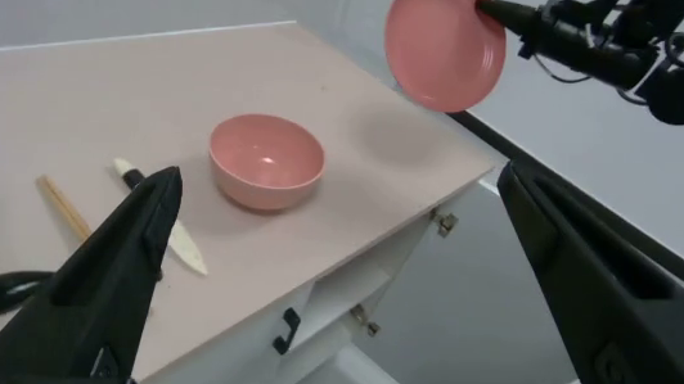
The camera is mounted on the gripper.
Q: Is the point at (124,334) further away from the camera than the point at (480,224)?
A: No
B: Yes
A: A
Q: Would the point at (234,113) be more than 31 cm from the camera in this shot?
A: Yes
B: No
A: A
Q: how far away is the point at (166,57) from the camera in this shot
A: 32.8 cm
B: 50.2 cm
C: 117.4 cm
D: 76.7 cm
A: D
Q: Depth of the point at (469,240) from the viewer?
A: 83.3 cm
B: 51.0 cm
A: A
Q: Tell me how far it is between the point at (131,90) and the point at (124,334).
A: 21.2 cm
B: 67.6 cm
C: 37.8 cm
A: B
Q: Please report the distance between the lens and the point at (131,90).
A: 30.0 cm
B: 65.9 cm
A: B
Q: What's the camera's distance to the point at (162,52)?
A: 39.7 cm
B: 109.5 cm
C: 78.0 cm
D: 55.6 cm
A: C
